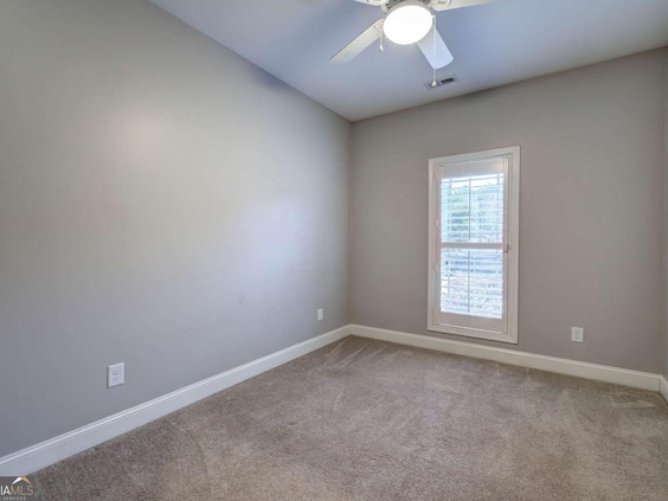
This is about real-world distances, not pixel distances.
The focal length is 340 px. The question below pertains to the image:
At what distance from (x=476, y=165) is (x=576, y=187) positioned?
86 centimetres

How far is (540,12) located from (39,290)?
3.34 metres

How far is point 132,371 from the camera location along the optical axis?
2.11 metres

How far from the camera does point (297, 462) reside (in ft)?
5.79

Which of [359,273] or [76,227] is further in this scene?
[359,273]

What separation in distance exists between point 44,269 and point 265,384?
1.67m

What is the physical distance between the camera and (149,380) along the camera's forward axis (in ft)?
7.22

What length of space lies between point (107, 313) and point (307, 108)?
8.42 feet

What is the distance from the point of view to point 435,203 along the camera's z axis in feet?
11.6

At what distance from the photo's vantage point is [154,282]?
2.22 metres

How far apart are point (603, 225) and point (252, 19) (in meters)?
3.09

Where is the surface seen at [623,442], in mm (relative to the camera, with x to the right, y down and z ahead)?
(1653, 1095, 1898)

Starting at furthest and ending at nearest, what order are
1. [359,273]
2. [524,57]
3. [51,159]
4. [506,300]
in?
[359,273], [506,300], [524,57], [51,159]

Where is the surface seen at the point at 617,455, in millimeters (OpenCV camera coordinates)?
(1525, 1101, 1788)

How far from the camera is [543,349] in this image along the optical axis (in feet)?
9.81

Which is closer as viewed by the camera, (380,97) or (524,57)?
(524,57)

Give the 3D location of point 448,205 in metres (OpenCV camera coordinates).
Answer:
(1.18, -0.46, 3.47)

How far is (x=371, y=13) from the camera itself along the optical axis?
220 centimetres

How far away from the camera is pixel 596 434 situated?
78.2 inches

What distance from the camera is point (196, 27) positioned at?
2.40m

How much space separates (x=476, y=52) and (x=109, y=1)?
248 centimetres

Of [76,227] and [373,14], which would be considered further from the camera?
[373,14]

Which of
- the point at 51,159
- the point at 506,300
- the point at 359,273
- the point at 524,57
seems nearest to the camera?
the point at 51,159
